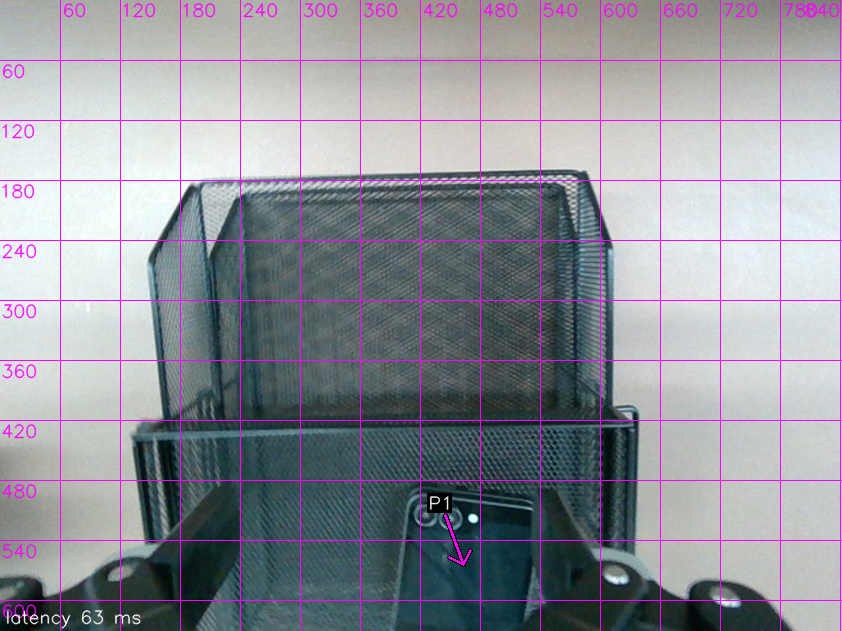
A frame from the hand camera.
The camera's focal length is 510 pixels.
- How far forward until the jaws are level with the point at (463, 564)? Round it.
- Approximately 4 in.
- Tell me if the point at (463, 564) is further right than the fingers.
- Yes.
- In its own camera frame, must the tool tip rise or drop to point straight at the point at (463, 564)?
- Down.
